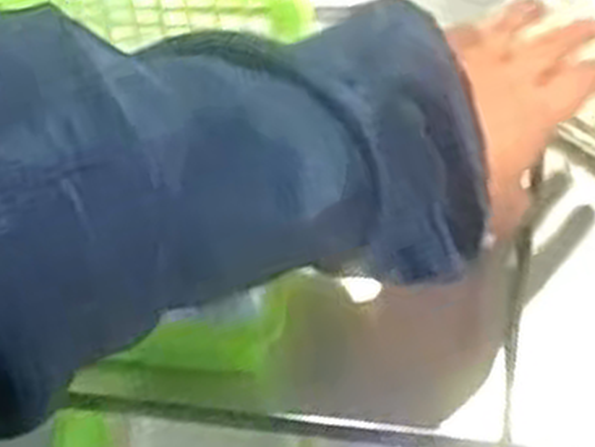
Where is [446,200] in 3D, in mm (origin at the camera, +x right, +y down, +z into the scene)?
(61, -10, 515)

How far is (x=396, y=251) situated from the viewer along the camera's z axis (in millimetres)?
514

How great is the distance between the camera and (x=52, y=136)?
35.0 centimetres

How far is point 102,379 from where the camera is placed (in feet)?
2.381

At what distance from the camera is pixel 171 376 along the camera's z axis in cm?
73.5

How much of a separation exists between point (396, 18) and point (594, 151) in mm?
258

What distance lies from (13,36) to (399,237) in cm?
19.2

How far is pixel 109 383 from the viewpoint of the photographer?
72.8 centimetres

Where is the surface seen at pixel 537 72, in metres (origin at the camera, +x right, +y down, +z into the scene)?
(0.122, -0.077, 0.638)

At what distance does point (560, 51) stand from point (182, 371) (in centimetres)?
28.0

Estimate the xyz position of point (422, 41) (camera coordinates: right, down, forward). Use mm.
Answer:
(54, -79, 544)

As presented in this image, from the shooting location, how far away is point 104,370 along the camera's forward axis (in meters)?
0.725

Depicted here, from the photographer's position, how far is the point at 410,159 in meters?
0.520

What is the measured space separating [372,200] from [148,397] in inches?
10.94

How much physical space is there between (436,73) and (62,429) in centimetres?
61.4

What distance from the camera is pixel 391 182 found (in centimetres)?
51.6

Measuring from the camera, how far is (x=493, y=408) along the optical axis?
71.5 centimetres
